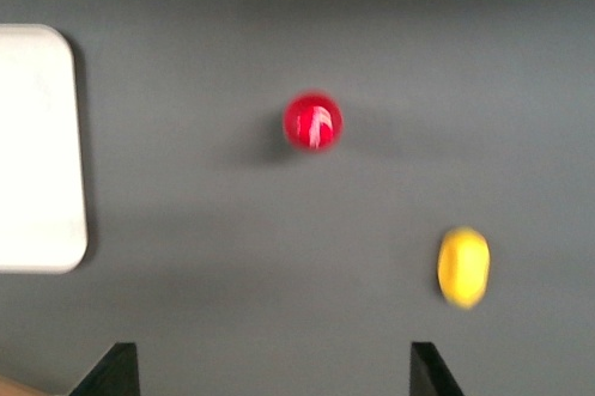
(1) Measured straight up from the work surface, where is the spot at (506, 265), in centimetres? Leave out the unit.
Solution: 0.0
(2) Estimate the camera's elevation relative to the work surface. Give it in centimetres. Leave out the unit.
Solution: 50.0
